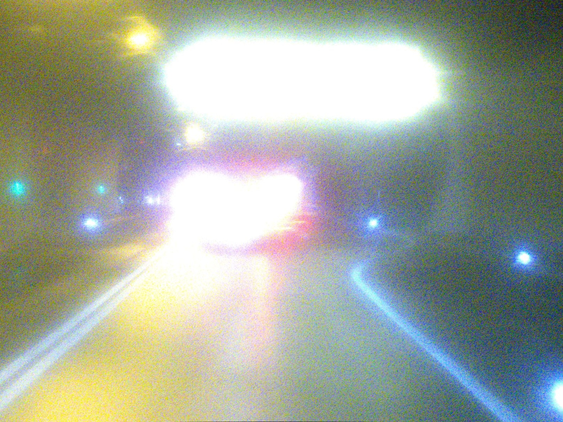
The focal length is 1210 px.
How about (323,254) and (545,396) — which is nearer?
(545,396)

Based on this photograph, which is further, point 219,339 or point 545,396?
point 219,339

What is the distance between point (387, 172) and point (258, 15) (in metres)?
6.33

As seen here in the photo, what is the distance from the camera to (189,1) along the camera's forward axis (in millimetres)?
37410

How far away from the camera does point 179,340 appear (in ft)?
124

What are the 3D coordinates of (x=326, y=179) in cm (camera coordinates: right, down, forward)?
(143, -99, 3812)

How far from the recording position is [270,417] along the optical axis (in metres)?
37.6

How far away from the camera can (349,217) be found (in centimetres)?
3809

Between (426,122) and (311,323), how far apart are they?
23.9 feet

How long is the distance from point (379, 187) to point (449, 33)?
524 centimetres

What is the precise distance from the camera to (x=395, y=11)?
3763 cm

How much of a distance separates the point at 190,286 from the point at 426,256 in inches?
294

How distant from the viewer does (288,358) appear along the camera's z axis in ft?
124

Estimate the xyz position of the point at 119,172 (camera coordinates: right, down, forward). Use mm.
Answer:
(-5064, -1196, 37731)

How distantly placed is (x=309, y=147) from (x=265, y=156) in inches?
55.9

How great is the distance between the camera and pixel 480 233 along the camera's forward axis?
37721mm

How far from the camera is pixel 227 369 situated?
1491 inches

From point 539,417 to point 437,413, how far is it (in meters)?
0.75

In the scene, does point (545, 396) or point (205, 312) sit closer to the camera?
point (545, 396)

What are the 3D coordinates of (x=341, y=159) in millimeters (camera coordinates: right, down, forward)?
(1885, -1612, 38051)

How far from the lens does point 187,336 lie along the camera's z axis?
124 ft
